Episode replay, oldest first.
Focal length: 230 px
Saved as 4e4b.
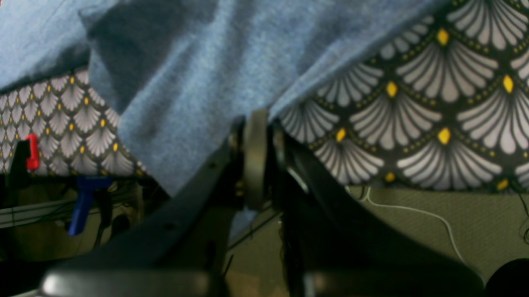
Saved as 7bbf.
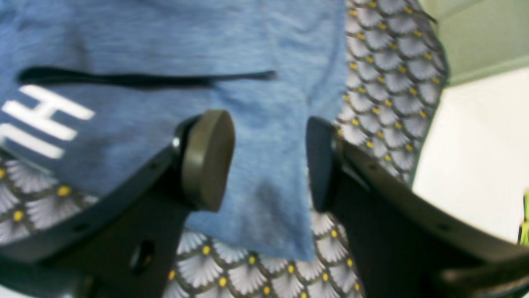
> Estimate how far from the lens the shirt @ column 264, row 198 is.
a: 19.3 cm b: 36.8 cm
a: 19.3 cm
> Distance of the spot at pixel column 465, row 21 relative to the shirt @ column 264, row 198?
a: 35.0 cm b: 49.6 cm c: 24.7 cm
a: 35.0 cm
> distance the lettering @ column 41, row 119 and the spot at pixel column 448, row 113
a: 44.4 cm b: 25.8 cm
a: 44.4 cm
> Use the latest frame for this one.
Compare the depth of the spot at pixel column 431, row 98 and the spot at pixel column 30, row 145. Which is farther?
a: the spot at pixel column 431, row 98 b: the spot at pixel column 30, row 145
a: the spot at pixel column 431, row 98
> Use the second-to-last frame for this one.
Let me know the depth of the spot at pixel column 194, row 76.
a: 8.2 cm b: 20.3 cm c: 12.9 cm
c: 12.9 cm
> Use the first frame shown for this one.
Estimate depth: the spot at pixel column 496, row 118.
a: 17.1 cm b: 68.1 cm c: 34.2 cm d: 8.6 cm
d: 8.6 cm
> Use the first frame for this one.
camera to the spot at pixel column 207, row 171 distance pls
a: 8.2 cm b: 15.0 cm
a: 8.2 cm
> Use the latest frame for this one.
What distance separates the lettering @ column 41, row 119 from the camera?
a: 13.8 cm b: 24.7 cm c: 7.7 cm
a: 13.8 cm
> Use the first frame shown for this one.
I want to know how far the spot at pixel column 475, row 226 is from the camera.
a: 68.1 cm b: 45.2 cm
a: 68.1 cm
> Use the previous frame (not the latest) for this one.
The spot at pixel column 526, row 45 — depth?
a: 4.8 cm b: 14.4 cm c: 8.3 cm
c: 8.3 cm
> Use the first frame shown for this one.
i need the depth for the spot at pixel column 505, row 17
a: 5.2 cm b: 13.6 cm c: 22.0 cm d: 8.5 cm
d: 8.5 cm
